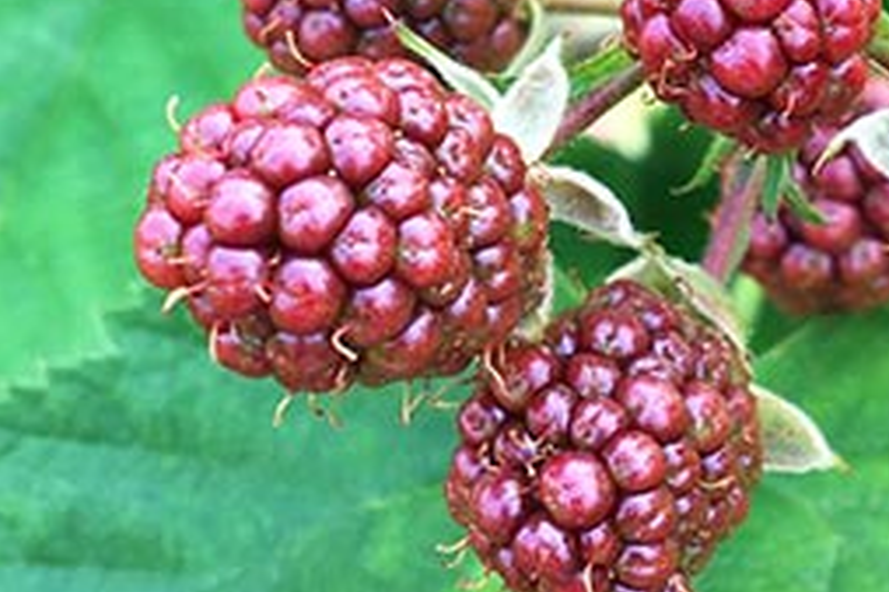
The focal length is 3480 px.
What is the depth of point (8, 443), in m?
0.211
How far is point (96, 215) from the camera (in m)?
0.242
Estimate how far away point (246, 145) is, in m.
0.173
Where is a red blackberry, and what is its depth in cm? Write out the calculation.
Location: (348, 229)
Edges: (141, 218), (544, 236)
Apparent size = √((544 - 141)² + (236 - 218)²) = 403 px
Real size ≈ 2.0 cm
Distance from the camera = focal length × real size / apparent size = 3480 × 2.0 / 403 = 17.3 cm
